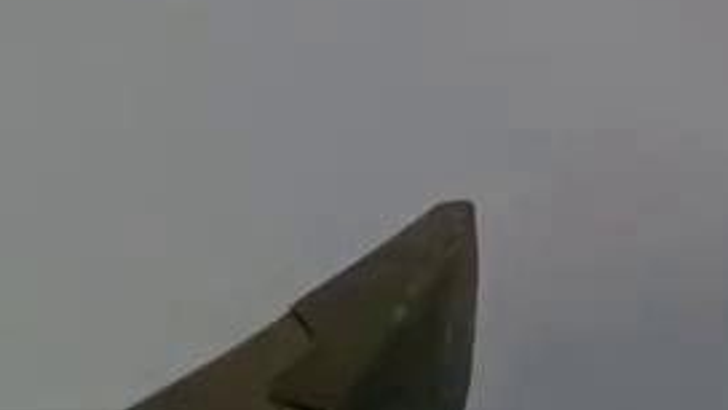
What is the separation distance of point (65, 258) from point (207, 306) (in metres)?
0.029

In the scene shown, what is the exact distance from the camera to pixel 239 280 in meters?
0.151

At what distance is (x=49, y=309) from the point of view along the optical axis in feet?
0.535

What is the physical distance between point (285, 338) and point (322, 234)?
0.242 feet

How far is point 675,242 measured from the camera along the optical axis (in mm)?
121

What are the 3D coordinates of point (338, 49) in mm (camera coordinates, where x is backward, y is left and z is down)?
(-155, 4, -27)

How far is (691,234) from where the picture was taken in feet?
0.393

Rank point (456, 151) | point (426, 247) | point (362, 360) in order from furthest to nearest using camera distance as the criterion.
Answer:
point (456, 151)
point (426, 247)
point (362, 360)

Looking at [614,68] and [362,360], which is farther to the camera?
[614,68]

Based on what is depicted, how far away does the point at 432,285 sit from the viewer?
82 mm

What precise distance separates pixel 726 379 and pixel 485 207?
0.146 feet

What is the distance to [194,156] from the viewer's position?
16.0 cm

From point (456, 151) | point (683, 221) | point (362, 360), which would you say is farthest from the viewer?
point (456, 151)

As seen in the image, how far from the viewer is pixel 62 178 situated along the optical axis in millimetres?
169

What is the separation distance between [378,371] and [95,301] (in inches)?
3.99

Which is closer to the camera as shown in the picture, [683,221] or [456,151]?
[683,221]

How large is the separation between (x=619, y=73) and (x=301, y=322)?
0.080 meters

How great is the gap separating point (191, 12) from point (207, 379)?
11.2 centimetres

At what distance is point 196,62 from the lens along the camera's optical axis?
0.165 m

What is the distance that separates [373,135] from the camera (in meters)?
0.148

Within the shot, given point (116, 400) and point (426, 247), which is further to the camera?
point (116, 400)

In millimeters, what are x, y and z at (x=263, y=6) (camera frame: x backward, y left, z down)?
(-163, 18, -36)

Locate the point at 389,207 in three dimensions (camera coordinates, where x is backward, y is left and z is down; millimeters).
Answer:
(-144, -5, 0)
